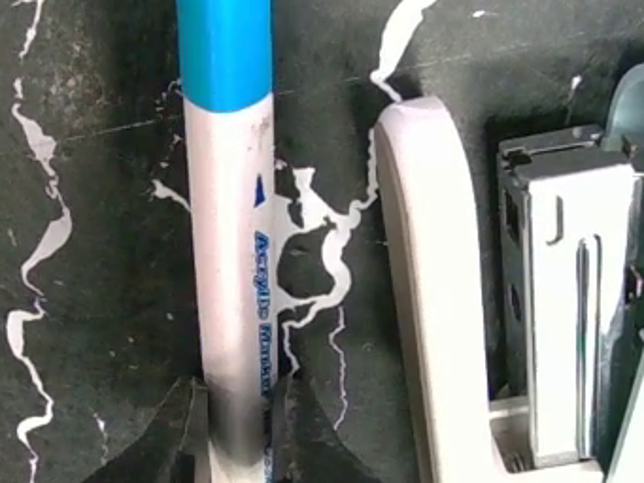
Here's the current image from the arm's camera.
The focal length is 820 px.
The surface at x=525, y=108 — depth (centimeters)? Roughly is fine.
13
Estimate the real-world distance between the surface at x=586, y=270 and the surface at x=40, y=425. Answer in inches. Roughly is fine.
4
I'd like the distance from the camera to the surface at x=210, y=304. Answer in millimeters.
126
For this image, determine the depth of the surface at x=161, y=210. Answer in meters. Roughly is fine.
0.13
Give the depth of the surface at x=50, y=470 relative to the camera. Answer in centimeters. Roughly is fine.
16
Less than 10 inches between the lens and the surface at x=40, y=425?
Yes
